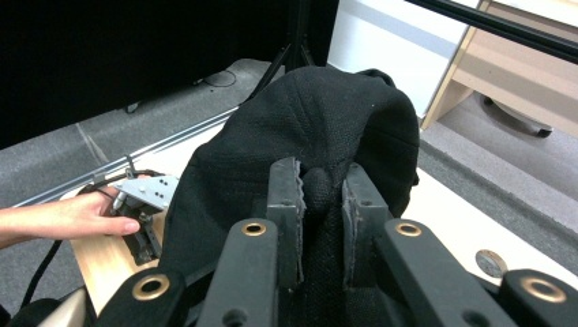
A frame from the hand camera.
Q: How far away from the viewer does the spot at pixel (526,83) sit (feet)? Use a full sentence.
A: Along the camera's viewing axis, the spot at pixel (526,83) is 4.0 feet out.
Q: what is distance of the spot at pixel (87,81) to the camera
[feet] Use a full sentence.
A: Seen from the camera, the spot at pixel (87,81) lies at a depth of 4.3 feet.
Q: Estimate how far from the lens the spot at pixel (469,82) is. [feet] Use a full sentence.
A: The camera sees the spot at pixel (469,82) at a depth of 4.5 feet.
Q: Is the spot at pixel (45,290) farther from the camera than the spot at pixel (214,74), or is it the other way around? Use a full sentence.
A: Seen from the camera, of the spot at pixel (45,290) and the spot at pixel (214,74) the further one is the spot at pixel (214,74).
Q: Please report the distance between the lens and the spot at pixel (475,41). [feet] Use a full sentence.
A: From the viewpoint of this photo, the spot at pixel (475,41) is 4.2 feet away.
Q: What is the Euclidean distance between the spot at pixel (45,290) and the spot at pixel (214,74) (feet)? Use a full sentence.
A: The segment joining the spot at pixel (45,290) and the spot at pixel (214,74) has a length of 4.2 feet.
